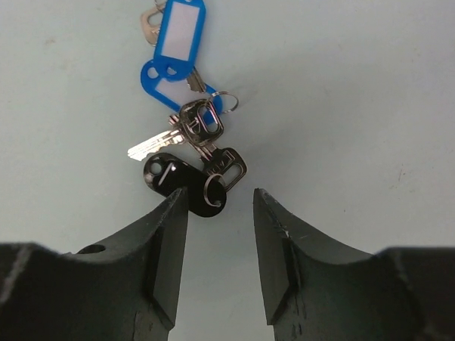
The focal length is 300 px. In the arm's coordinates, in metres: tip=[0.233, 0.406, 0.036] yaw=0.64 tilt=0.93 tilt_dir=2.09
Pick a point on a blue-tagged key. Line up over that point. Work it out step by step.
Blue-tagged key: pixel (184, 12)
Going straight down, the gripper lands at: (216, 192)
Error right in the image ≈ -0.018 m
Error up in the image ≈ 0.097 m
Image right, in the arm's axes = (cos(yaw), sin(yaw)) = (cos(0.64), sin(0.64)) = (0.802, 0.597)
Image up, in the arm's axes = (-sin(yaw), cos(yaw)) = (-0.597, 0.802)
Move = error right * image right + error up * image up = -0.018 * (0.802, 0.597) + 0.097 * (-0.597, 0.802) = (-0.072, 0.067) m
Target = tip + move = (0.233, 0.406) + (-0.072, 0.067) = (0.161, 0.473) m
Distance to move = sqrt((-0.072)^2 + 0.067^2) = 0.098 m
Lined up before moving (within 0.02 m)? 0.098 >= 0.02, so no
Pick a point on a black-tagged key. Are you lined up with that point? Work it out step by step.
Black-tagged key: pixel (168, 174)
Going straight down, the gripper lands at: (216, 192)
Error right in the image ≈ -0.026 m
Error up in the image ≈ 0.010 m
Image right, in the arm's axes = (cos(yaw), sin(yaw)) = (cos(0.64), sin(0.64)) = (0.802, 0.597)
Image up, in the arm's axes = (-sin(yaw), cos(yaw)) = (-0.597, 0.802)
Move = error right * image right + error up * image up = -0.026 * (0.802, 0.597) + 0.010 * (-0.597, 0.802) = (-0.027, -0.008) m
Target = tip + move = (0.233, 0.406) + (-0.027, -0.008) = (0.206, 0.398) m
Distance to move = sqrt((-0.027)^2 + (-0.008)^2) = 0.028 m
Lined up (within 0.02 m)? 0.028 >= 0.02, so no
